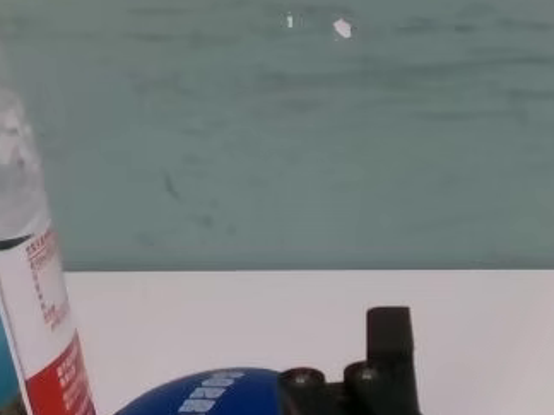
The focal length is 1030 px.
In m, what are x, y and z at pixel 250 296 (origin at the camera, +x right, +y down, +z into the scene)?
(-0.013, 0.044, 0.514)

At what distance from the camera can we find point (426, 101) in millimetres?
490

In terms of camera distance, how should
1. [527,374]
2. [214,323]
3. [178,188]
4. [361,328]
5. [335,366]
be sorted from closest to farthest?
[527,374]
[335,366]
[361,328]
[214,323]
[178,188]

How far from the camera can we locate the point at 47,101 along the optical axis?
56.4cm

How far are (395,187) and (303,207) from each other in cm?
5.2

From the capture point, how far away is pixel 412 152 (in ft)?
1.647

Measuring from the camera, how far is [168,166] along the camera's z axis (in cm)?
55.3

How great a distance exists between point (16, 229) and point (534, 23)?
0.292m

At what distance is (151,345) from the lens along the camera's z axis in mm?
479

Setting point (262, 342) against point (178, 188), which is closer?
point (262, 342)

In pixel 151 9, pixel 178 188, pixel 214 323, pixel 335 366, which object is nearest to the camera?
pixel 335 366

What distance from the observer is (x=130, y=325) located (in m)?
0.503

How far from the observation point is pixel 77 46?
0.545 meters

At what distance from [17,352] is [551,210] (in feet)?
1.023

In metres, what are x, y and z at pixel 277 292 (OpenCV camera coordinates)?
(0.000, 0.042, 0.513)

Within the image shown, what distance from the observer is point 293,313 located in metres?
0.487

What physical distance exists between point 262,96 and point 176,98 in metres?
0.047

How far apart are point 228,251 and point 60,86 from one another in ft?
0.408

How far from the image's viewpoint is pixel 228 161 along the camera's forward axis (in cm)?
54.0

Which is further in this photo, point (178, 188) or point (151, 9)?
point (178, 188)

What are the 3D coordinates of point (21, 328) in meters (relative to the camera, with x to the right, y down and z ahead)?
(-0.058, 0.028, 0.243)

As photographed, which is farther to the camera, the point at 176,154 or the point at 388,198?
the point at 176,154

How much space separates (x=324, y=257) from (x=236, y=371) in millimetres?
187
